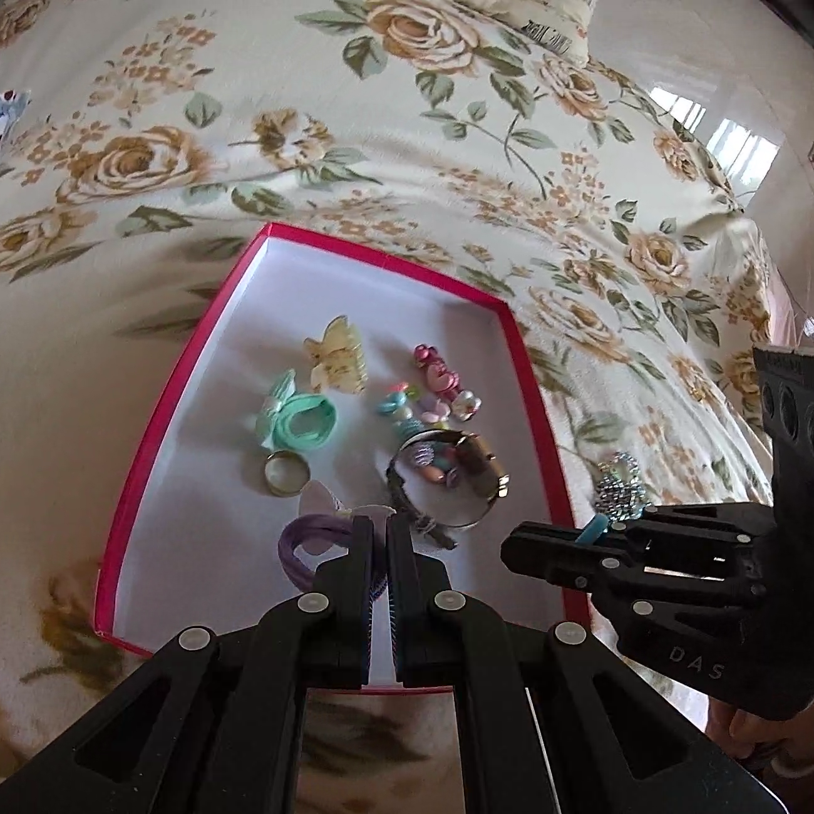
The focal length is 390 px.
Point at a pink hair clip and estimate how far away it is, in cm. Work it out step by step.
Pixel: (443, 382)
Edge pixels: (414, 348), (473, 415)
Size in the image = sqrt((473 - 414)^2 + (415 - 348)^2) = 89 px
Real size ≈ 5.9 cm
Distance from the camera = focal length * real size / size in the image = 390 * 5.9 / 89 = 25.9 cm
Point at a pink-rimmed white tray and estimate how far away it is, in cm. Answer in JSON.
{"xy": [189, 555], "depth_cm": 14.2}
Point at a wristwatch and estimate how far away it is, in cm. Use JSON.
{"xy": [478, 464], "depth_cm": 20.4}
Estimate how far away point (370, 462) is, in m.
0.200
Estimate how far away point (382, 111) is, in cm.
36.0
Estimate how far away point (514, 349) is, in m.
0.286
